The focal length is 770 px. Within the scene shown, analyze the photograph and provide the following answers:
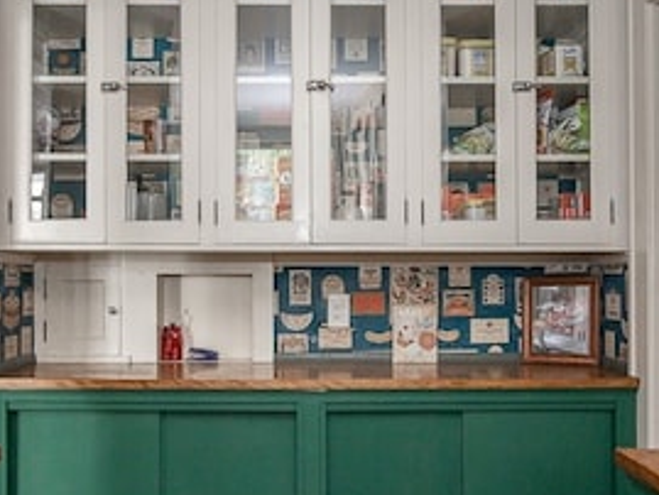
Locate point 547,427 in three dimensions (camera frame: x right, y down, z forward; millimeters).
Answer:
(678, 566, 2390)

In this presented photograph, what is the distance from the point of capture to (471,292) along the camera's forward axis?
2.87 metres

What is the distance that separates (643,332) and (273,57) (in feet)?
4.90

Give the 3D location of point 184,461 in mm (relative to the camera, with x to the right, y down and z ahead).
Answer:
(-453, 672, 2358)

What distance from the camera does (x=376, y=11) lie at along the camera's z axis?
2644 millimetres

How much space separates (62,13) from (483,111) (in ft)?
4.75

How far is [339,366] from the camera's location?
8.83 ft

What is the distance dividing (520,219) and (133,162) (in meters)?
1.30

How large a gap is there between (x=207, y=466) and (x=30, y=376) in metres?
0.65

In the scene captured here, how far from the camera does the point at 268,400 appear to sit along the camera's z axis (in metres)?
2.37

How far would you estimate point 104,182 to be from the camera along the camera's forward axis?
2.53 metres

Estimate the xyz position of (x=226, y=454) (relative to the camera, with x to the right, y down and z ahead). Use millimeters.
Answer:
(-323, 651, 2367)

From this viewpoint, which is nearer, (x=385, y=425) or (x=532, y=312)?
(x=385, y=425)

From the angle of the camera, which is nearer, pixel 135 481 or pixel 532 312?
pixel 135 481

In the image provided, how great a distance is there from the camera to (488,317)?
2.87 m

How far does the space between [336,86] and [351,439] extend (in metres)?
1.15

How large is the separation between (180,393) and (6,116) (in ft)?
3.51

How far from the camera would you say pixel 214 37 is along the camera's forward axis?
2.57m

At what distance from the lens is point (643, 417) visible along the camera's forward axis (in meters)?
2.40

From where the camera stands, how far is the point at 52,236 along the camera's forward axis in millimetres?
2514

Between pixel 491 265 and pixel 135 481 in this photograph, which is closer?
pixel 135 481
